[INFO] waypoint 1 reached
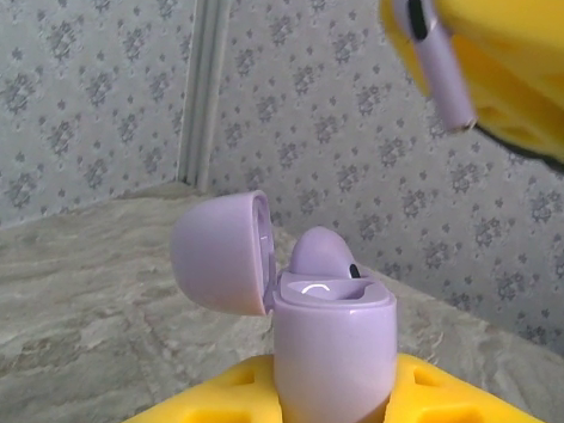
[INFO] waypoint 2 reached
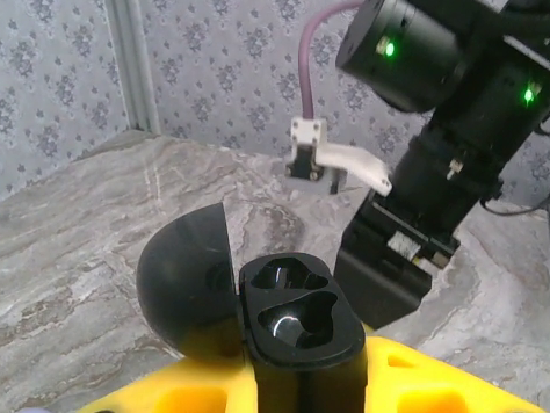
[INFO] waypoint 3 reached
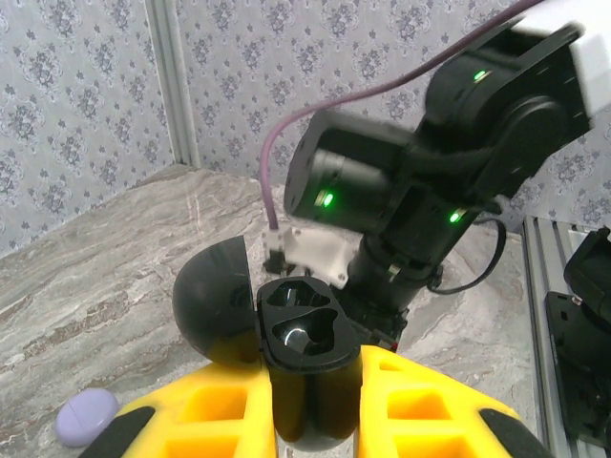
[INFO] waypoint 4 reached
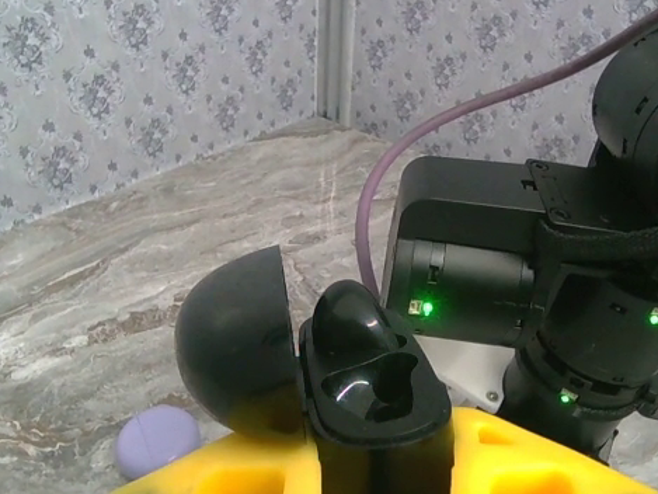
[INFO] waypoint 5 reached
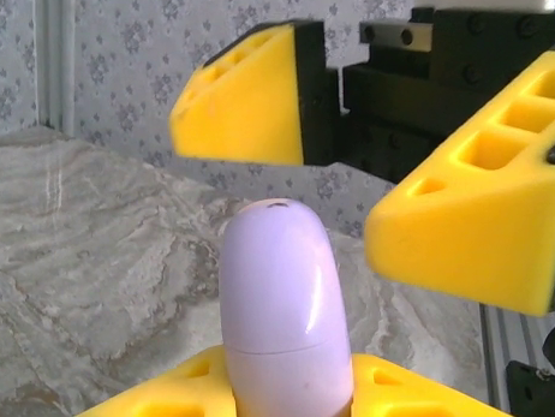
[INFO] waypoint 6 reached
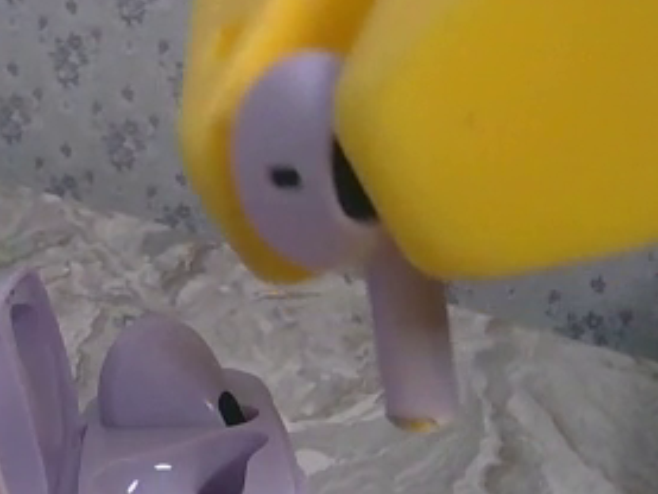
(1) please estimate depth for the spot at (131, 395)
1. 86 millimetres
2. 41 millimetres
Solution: 1
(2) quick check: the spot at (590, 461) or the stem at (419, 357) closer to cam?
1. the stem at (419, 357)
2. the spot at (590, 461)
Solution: 1
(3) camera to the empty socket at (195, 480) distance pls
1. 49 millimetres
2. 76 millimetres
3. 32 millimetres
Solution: 2
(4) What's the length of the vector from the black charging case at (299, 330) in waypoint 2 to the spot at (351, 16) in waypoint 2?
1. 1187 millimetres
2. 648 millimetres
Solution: 2
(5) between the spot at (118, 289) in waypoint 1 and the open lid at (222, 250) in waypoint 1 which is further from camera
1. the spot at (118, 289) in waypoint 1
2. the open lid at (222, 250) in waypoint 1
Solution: 1
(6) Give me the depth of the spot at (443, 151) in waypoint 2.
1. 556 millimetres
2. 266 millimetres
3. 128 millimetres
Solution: 2
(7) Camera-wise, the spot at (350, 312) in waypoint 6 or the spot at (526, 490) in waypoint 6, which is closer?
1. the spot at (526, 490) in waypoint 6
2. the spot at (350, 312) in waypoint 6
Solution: 1
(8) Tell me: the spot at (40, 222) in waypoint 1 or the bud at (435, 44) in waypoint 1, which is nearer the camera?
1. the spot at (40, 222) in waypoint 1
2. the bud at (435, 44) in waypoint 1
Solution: 2
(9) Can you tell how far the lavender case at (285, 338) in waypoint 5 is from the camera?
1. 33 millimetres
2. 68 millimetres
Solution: 2
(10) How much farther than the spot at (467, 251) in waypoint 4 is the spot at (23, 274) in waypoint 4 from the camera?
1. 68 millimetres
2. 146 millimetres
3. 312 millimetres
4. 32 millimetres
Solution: 3
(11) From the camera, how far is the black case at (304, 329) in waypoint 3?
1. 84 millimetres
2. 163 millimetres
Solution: 1
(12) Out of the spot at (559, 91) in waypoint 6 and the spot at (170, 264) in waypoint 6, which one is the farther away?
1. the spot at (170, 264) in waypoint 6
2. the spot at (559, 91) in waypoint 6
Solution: 1
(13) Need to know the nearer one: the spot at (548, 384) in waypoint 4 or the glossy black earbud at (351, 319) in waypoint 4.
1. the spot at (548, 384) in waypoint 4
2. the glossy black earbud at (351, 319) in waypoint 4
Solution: 2
